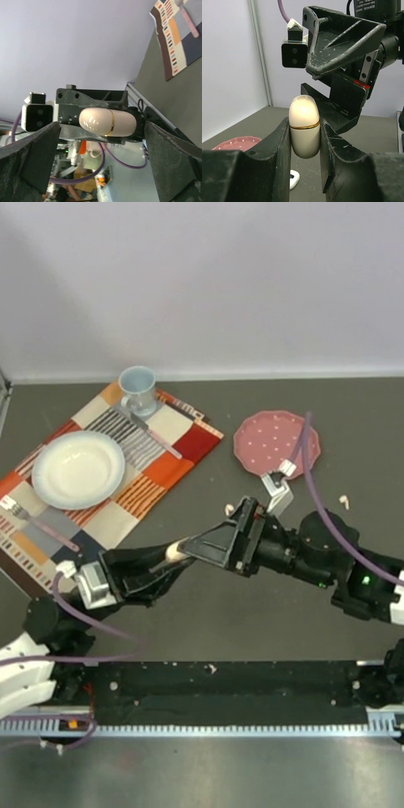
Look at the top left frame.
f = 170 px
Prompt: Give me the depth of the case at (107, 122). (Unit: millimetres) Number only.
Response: 128

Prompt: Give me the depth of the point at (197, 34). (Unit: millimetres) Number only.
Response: 401

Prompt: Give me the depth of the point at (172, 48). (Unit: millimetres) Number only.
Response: 492

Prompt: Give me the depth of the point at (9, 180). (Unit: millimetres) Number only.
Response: 66

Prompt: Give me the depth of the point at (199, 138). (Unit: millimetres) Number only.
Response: 360

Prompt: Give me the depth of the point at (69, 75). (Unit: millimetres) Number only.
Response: 672

